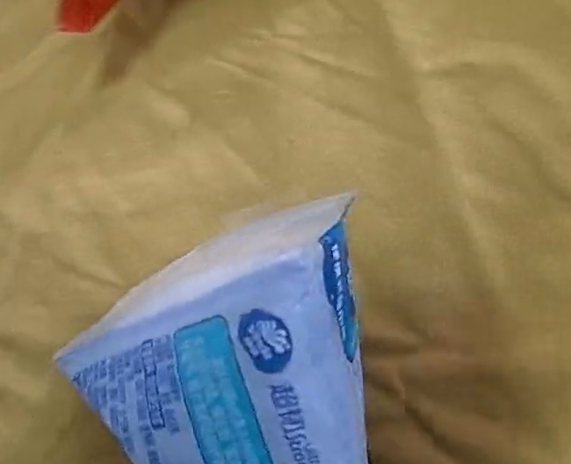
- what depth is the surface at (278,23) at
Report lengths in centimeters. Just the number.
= 11.3
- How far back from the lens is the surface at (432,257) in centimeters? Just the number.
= 10.2
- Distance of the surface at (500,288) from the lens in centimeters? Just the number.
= 9.9
